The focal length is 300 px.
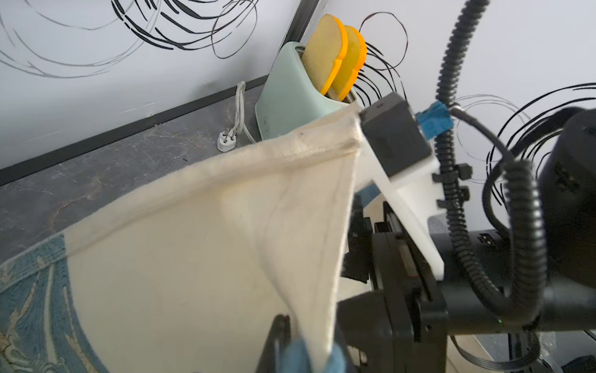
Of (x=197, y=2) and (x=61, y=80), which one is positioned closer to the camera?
(x=61, y=80)

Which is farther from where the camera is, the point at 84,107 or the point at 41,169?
the point at 84,107

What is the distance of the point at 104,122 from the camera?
45.6 centimetres

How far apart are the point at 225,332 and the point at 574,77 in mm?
706

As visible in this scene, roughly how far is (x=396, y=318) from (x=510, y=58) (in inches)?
24.47

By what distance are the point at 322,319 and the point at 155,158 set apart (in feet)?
1.450

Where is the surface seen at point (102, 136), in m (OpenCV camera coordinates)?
(-0.292, -0.071, 0.446)

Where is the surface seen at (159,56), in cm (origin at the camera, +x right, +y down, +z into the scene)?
(-21.9, -19.2, 45.9)

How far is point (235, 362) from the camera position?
130mm

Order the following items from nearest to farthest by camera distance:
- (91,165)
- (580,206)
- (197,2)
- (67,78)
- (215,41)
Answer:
(580,206) → (67,78) → (91,165) → (197,2) → (215,41)

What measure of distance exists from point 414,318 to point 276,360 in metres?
0.099

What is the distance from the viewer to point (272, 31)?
0.661 meters

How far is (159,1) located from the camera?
15.57 inches

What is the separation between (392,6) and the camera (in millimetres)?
613

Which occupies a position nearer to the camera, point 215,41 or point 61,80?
point 61,80

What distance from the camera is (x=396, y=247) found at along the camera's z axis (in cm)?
17.7

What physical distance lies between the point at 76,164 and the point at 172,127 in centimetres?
15.0

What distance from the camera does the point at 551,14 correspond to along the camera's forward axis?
0.497 metres

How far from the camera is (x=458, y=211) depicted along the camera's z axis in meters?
0.160

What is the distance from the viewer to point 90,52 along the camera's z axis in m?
0.370

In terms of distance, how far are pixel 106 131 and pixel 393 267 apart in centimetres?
47.8

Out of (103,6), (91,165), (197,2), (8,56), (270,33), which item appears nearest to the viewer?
(8,56)

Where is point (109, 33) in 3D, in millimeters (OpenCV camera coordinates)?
(-242, -185, 373)
